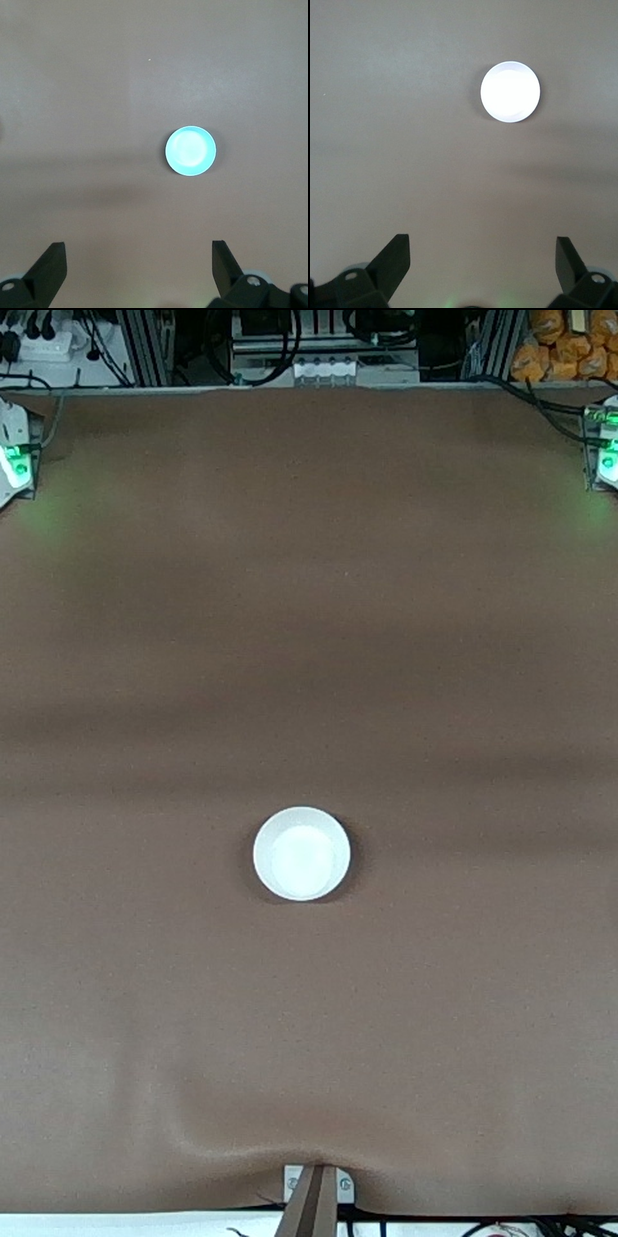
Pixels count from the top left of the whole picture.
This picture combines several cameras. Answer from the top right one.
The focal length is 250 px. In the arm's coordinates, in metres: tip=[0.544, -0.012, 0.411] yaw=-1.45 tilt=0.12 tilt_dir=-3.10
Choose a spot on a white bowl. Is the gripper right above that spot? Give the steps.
White bowl: pixel (509, 92)
Going straight down, the gripper lands at: (495, 147)
Offset right in the image ≈ 0.034 m
Offset up in the image ≈ 0.121 m
Image right, in the arm's axes = (cos(yaw), sin(yaw)) = (cos(-1.45), sin(-1.45)) = (0.121, -0.993)
Image up, in the arm's axes = (-sin(yaw), cos(yaw)) = (0.993, 0.121)
Move = offset right × image right + offset up × image up = 0.034 × (0.121, -0.993) + 0.121 × (0.993, 0.121) = (0.124, -0.019) m
Goal = tip + move = (0.544, -0.012) + (0.124, -0.019) = (0.668, -0.031) m
Distance to move = √(0.124² + (-0.019)²) = 0.125 m
Lined up (within 0.02 m)? 0.125 ≥ 0.02, so no
